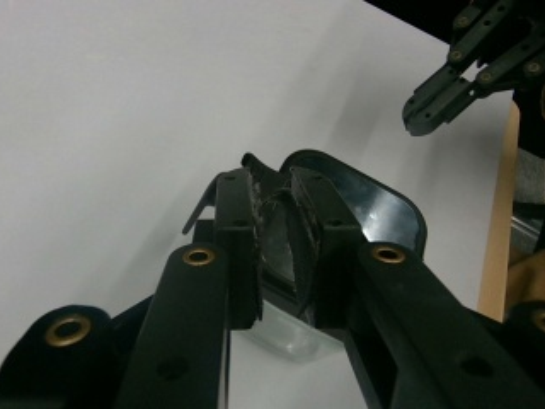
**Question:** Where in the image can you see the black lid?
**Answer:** (358, 200)

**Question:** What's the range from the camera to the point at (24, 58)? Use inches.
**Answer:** 10 in or so.

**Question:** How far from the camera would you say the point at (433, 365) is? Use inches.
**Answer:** 2 in.

